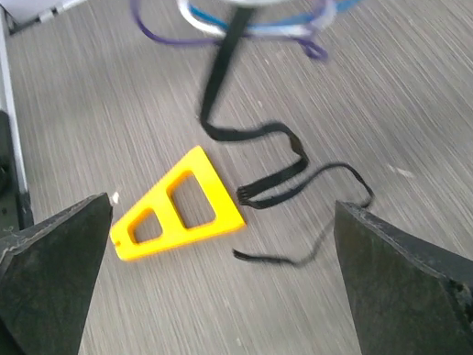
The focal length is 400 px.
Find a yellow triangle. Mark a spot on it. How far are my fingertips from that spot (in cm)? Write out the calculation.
Where the fingertips would meet: pixel (219, 208), depth ~ 14.9 cm
Yellow triangle: pixel (194, 166), depth ~ 40.8 cm
Forward = object depth - fingertip depth = 40.8 - 14.9 = 25.9 cm
Right of the fingertips ~ -3.1 cm
Down from the fingertips ~ -1.4 cm
Straight-line distance = sqrt(forward**2 + right**2 + down**2) = sqrt(25.9**2 + (-3.1)**2 + (-1.4)**2) = 26.1 cm
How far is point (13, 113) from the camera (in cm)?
52.0
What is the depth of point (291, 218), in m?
0.379
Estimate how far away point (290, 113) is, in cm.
42.3
